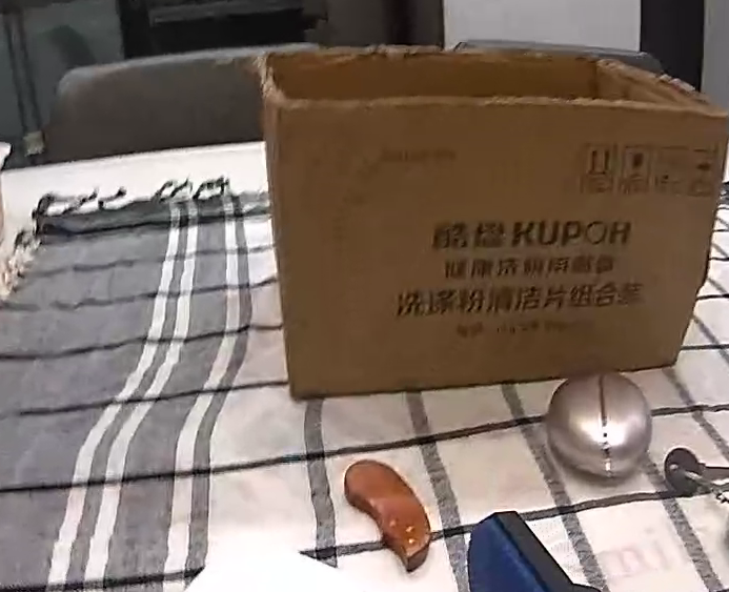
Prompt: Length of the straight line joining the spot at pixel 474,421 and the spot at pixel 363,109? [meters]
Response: about 0.157 m

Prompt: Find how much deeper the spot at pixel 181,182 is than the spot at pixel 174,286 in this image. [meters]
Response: about 0.192 m

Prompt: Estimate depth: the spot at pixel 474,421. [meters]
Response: about 0.313 m

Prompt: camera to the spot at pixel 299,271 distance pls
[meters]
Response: about 0.286 m

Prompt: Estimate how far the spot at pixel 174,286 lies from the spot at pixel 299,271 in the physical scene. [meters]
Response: about 0.176 m

